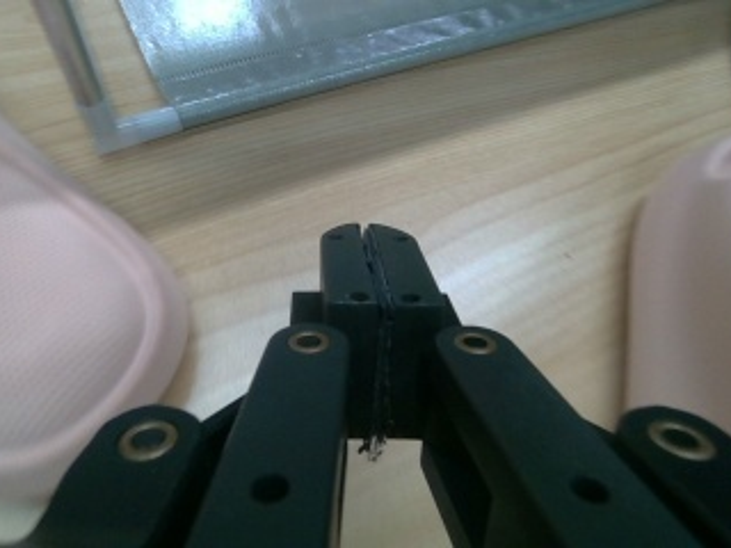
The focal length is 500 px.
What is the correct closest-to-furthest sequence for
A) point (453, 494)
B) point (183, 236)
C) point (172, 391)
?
point (453, 494)
point (172, 391)
point (183, 236)

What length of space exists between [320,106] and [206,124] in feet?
0.170

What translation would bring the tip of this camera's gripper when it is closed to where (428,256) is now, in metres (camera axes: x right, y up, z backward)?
(0.027, 0.002, -0.092)

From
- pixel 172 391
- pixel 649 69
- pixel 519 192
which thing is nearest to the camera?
pixel 172 391

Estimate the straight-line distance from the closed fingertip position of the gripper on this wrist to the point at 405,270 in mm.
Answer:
19

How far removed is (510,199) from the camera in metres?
0.219

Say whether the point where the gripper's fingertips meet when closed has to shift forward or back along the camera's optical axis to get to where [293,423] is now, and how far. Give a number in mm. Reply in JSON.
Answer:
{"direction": "back", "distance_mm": 49}

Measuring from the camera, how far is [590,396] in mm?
185

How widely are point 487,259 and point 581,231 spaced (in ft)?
0.154

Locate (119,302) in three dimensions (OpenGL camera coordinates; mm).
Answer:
(-87, -10, -169)

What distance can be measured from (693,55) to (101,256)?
32.1 cm

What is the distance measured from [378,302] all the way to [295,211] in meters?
0.124

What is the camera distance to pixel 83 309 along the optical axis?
0.543ft

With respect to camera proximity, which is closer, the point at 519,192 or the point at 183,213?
the point at 183,213

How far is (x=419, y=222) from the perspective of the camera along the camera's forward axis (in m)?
0.206

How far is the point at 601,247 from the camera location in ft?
0.709

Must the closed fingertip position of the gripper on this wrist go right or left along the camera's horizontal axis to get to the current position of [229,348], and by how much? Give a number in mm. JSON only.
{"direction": "left", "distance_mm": 44}

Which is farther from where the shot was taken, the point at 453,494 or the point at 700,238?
the point at 700,238

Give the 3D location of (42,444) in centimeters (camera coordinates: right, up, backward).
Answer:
(-9.9, -5.2, -14.5)

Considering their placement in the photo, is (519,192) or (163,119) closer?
(163,119)

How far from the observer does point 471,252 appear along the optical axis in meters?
0.204

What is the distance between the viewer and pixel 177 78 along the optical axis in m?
0.213

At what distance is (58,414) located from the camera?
0.150 metres

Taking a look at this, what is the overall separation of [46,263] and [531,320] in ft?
0.593

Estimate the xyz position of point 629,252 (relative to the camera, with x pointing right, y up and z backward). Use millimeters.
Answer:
(111, 9, -217)

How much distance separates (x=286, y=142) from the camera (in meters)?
0.212

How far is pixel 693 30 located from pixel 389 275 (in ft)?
1.022
